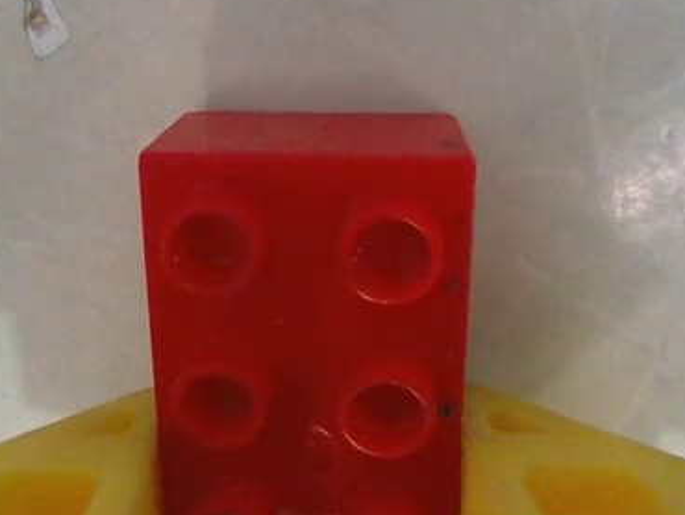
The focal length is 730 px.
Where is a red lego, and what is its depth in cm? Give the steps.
Location: (310, 234)
Edges: (154, 353), (463, 353)
Apparent size = 463 - 154 = 309 px
True size ≈ 3.1 cm
Distance = focal length · true size / apparent size = 730 · 3.1 / 309 = 7.3 cm
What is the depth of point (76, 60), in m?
0.09
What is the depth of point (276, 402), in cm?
7.4
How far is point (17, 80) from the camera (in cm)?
9.0
